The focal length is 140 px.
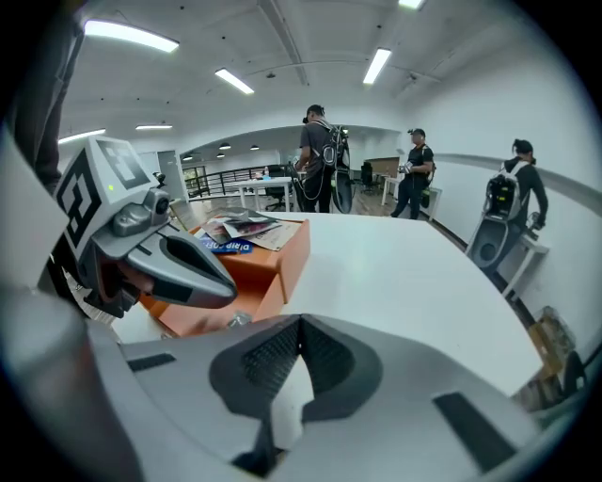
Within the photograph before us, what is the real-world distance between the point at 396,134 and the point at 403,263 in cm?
497.6

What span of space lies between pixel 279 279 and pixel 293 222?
12.6 cm

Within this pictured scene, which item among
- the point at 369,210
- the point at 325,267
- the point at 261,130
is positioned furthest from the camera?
the point at 261,130

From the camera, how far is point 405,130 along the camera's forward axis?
2.725m

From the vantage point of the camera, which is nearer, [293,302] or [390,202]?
[293,302]

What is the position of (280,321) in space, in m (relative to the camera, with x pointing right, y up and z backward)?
(-0.016, -0.056, -0.095)

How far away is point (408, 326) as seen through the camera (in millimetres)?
155

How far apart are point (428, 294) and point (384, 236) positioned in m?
0.215

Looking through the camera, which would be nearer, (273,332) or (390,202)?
(273,332)

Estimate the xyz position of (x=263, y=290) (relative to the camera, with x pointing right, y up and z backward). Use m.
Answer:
(-0.060, -0.072, -0.211)

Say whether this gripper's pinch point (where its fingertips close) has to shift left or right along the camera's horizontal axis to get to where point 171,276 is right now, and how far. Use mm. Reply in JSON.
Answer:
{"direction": "left", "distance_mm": 95}

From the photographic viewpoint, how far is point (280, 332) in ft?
0.261

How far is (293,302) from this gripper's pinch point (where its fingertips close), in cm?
11.1

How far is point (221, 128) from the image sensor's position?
133.41 inches

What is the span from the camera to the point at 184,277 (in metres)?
0.096

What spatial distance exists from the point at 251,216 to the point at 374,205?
146.95 inches

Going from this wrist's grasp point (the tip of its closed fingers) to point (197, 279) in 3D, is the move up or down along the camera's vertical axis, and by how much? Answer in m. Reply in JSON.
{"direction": "up", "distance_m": 0.023}

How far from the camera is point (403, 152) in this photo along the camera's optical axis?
123.02 inches

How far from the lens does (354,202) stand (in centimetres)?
350.3

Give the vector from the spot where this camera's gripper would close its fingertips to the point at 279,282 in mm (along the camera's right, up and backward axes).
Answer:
(-24, 1, -78)

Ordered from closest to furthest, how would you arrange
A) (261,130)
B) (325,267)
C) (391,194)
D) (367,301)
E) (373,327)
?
1. (373,327)
2. (367,301)
3. (325,267)
4. (261,130)
5. (391,194)

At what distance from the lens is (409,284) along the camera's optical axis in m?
0.220

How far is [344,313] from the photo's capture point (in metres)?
0.189

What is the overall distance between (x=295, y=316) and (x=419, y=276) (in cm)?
27.2

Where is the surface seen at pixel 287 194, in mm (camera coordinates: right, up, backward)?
(-221, 718, -1975)

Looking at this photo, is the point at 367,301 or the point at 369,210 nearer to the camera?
the point at 367,301

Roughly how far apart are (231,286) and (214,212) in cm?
393.3
